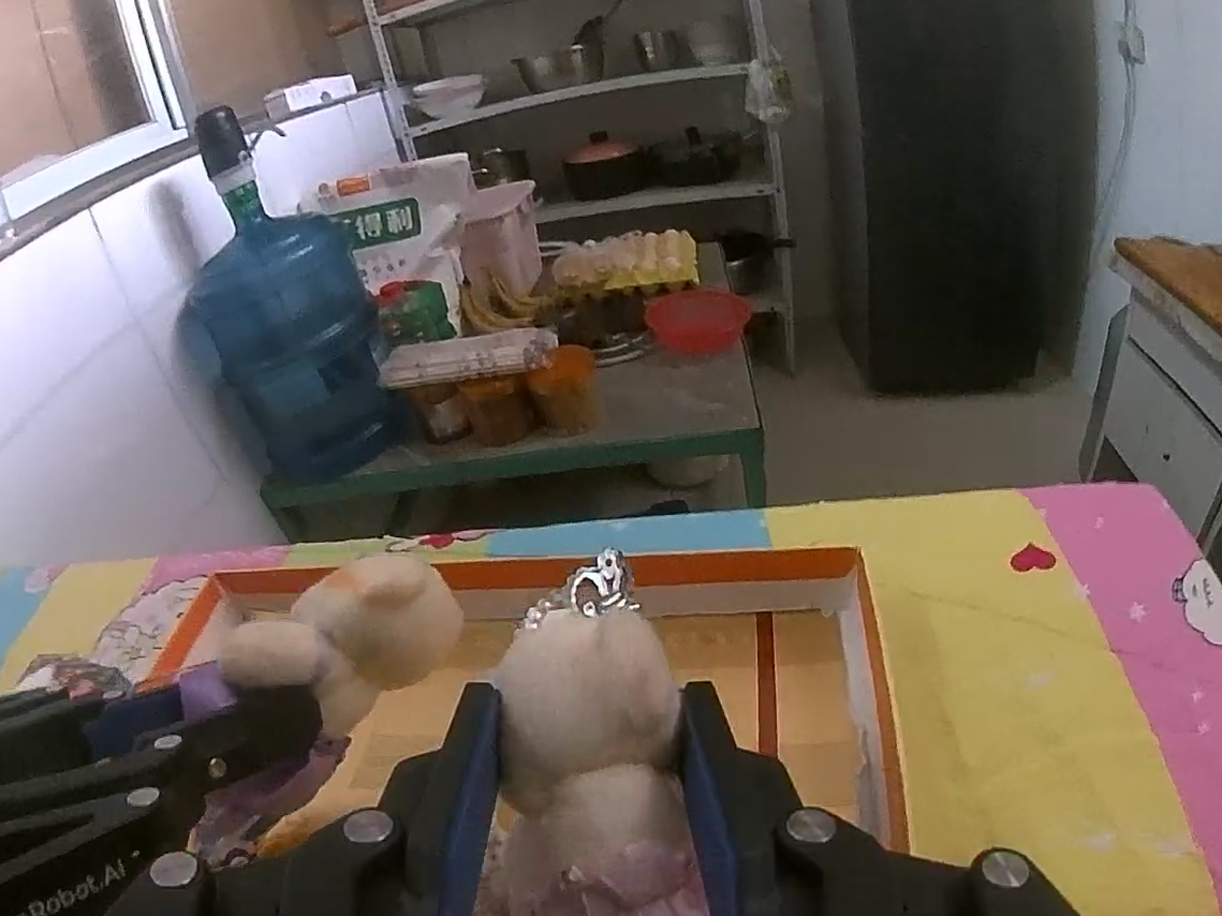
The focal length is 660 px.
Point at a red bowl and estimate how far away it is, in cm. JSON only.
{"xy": [692, 321], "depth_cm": 104.5}
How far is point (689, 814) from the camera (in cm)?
9.9
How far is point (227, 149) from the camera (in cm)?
71.0
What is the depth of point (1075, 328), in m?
1.535
